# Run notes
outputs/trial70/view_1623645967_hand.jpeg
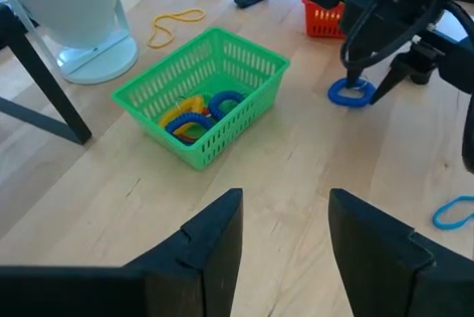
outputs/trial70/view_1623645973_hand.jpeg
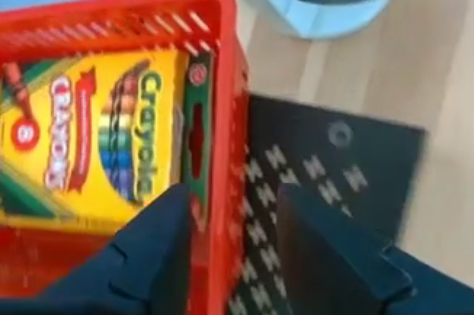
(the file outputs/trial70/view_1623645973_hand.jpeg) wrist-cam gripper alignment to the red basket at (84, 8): Left 4.9 cm and up 3.6 cm
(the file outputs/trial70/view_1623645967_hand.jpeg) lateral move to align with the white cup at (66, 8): Left 20.1 cm
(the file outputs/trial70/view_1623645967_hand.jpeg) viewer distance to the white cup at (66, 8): 32.4 cm
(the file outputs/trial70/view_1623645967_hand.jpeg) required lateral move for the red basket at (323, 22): Right
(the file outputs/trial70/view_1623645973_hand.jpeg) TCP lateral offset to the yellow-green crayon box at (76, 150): Left 6.0 cm
